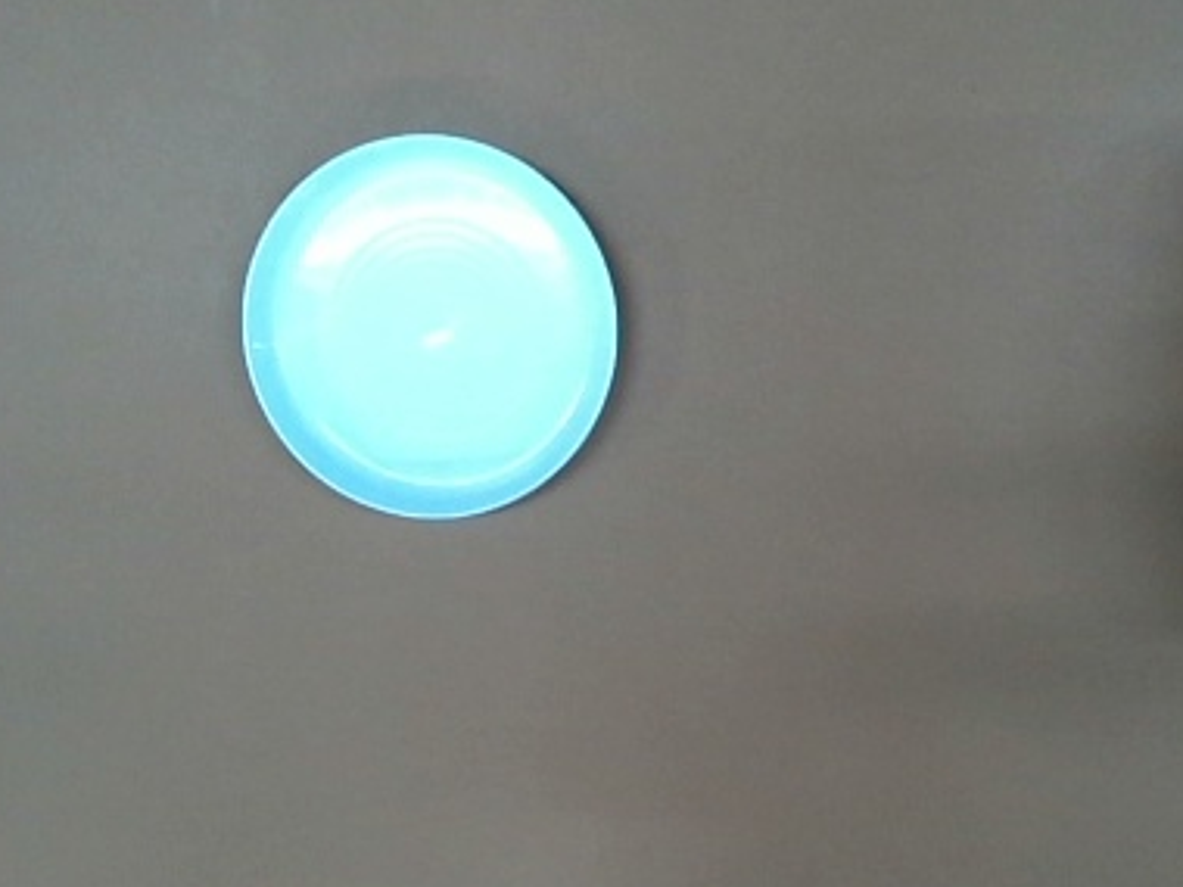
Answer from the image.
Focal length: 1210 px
**Question:** Please check if the light blue plate at (428, 284)'s width goes beyond 9 cm.
Options: Yes | No
**Answer:** Yes

**Question:** Distance of the light blue plate at (428, 284) from the lens?
Options: 185 cm | 60 cm | 105 cm
**Answer:** 60 cm

